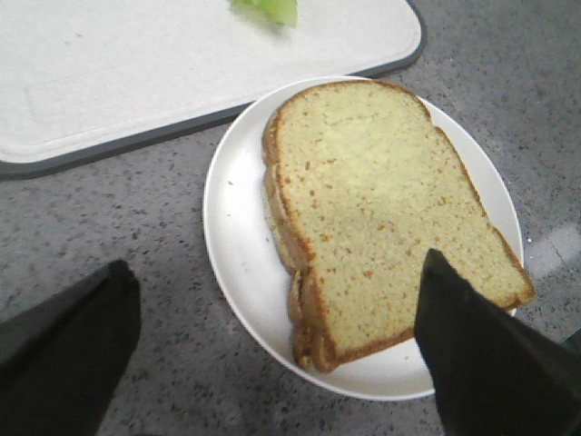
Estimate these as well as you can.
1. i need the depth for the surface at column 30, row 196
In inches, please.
8.7 inches
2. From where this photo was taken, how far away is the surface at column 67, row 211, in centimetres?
22.3 centimetres
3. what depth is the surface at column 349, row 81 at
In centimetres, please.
25.8 centimetres
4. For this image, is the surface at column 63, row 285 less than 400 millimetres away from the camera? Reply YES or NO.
YES
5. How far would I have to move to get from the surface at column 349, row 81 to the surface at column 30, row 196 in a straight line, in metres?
0.179 metres
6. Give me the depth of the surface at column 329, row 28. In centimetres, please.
31.1 centimetres
